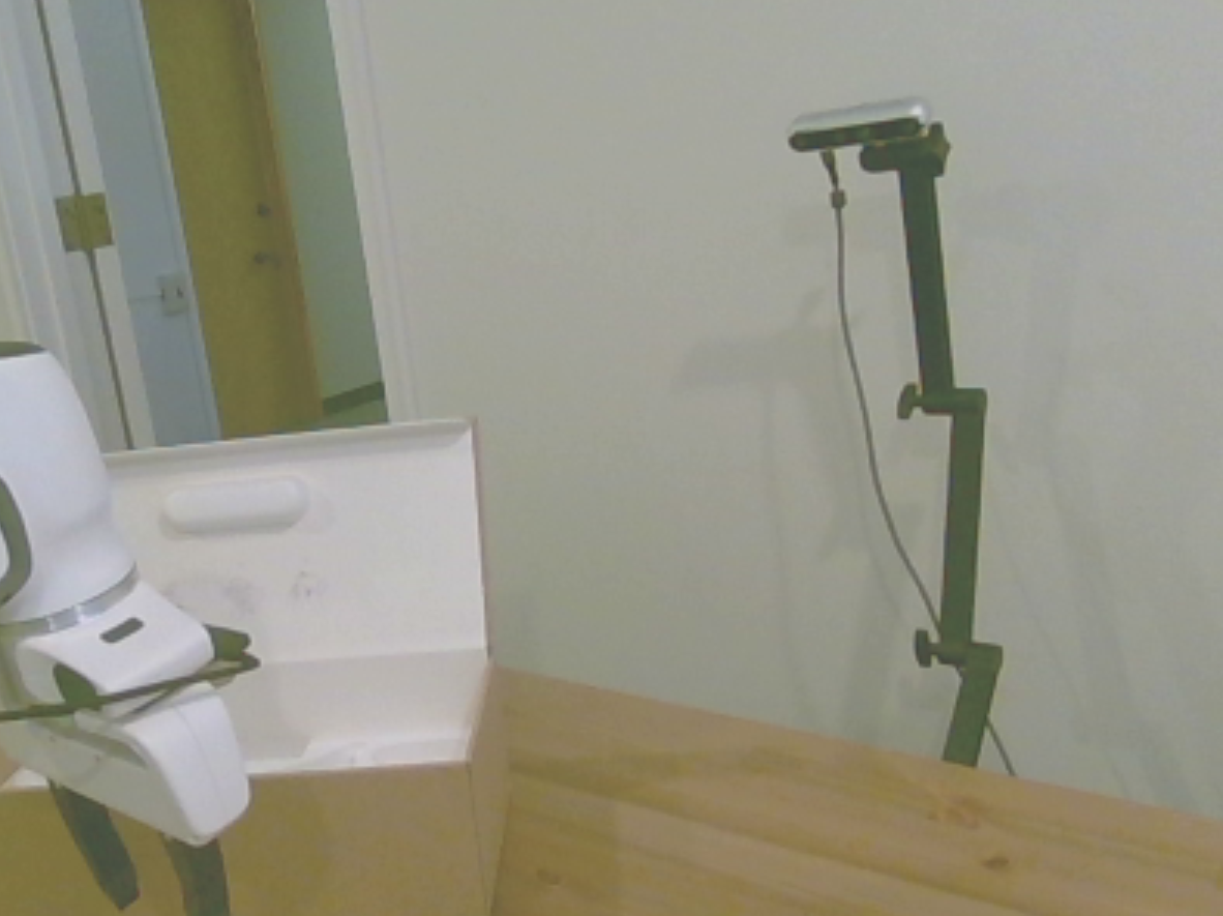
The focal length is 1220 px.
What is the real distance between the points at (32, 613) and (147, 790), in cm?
10.5
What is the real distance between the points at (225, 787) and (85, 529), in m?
0.145
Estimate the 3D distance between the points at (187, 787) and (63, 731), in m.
0.111
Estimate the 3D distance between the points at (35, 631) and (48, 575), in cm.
2.9
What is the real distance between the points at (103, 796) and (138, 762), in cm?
5.6
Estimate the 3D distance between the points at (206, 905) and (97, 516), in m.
0.220
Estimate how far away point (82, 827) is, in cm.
70.8
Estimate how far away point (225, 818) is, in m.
0.605
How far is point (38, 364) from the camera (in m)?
0.588
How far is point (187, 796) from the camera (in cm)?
59.0
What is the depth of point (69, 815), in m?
0.713
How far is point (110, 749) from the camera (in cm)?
63.0
